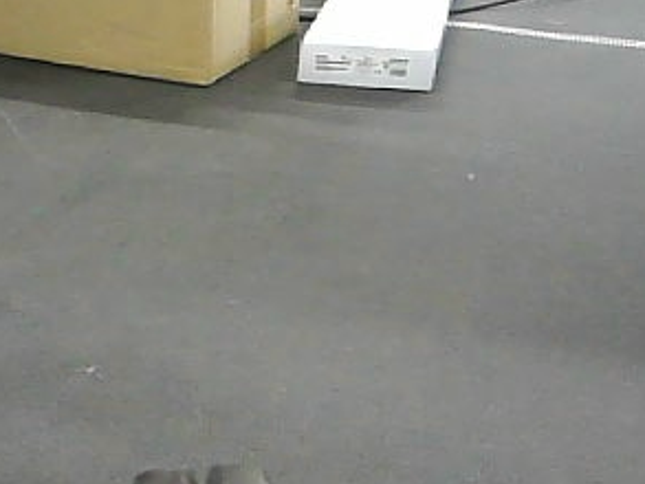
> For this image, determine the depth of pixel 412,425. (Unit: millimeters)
The depth of pixel 412,425 is 606 mm.
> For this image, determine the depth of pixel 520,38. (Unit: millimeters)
The depth of pixel 520,38 is 1348 mm.
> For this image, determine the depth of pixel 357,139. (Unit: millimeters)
The depth of pixel 357,139 is 1012 mm.
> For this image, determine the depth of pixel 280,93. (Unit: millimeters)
The depth of pixel 280,93 is 1128 mm.
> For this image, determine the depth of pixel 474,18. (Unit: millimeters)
The depth of pixel 474,18 is 1434 mm.
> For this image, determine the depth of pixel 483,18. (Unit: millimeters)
The depth of pixel 483,18 is 1435 mm.
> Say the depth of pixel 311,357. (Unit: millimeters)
From the lens, pixel 311,357 is about 665 mm away.
